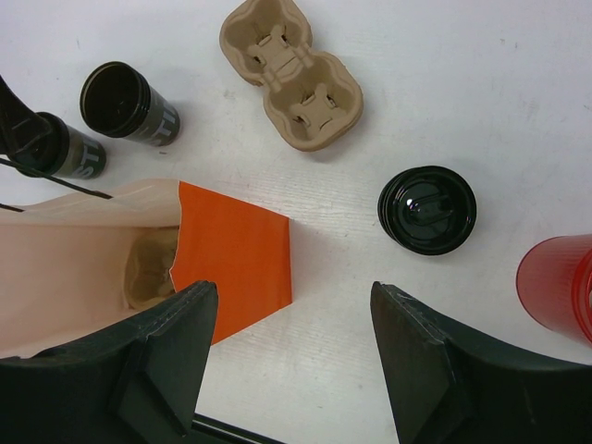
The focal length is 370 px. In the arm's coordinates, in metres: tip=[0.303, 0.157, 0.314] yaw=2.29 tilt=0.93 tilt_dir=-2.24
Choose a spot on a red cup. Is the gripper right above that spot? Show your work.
Red cup: pixel (553, 277)
Going straight down, the gripper lands at: (352, 246)
Gap right in the image ≈ 0.184 m
Gap up in the image ≈ -0.023 m
Image right, in the arm's axes = (cos(yaw), sin(yaw)) = (cos(2.29), sin(2.29)) = (-0.659, 0.752)
Image up, in the arm's axes = (-sin(yaw), cos(yaw)) = (-0.752, -0.659)
Move = gap right · image right + gap up · image up = 0.184 · (-0.659, 0.752) + (-0.023) · (-0.752, -0.659) = (-0.104, 0.154) m
New position = tip + move = (0.303, 0.157) + (-0.104, 0.154) = (0.199, 0.311) m
Distance to move = √((-0.104)² + 0.154²) = 0.186 m
Lined up (within 0.02 m)? 0.186 ≥ 0.02, so no
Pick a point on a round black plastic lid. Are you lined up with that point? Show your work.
Round black plastic lid: pixel (428, 203)
Going straight down, the gripper lands at: (352, 246)
Gap right in the image ≈ 0.084 m
Gap up in the image ≈ 0.046 m
Image right, in the arm's axes = (cos(yaw), sin(yaw)) = (cos(2.29), sin(2.29)) = (-0.659, 0.752)
Image up, in the arm's axes = (-sin(yaw), cos(yaw)) = (-0.752, -0.659)
Move = gap right · image right + gap up · image up = 0.084 · (-0.659, 0.752) + 0.046 · (-0.752, -0.659) = (-0.090, 0.033) m
New position = tip + move = (0.303, 0.157) + (-0.090, 0.033) = (0.213, 0.190) m
Distance to move = √((-0.090)² + 0.033²) = 0.096 m
Lined up (within 0.02 m)? 0.096 ≥ 0.02, so no
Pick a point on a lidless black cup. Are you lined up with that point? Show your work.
Lidless black cup: pixel (120, 105)
Going straight down, the gripper lands at: (352, 246)
Gap right in the image ≈ -0.272 m
Gap up in the image ≈ 0.172 m
Image right, in the arm's axes = (cos(yaw), sin(yaw)) = (cos(2.29), sin(2.29)) = (-0.659, 0.752)
Image up, in the arm's axes = (-sin(yaw), cos(yaw)) = (-0.752, -0.659)
Move = gap right · image right + gap up · image up = -0.272 · (-0.659, 0.752) + 0.172 · (-0.752, -0.659) = (0.050, -0.318) m
New position = tip + move = (0.303, 0.157) + (0.050, -0.318) = (0.353, -0.161) m
Distance to move = √(0.050² + (-0.318)²) = 0.322 m
Lined up (within 0.02 m)? 0.322 ≥ 0.02, so no
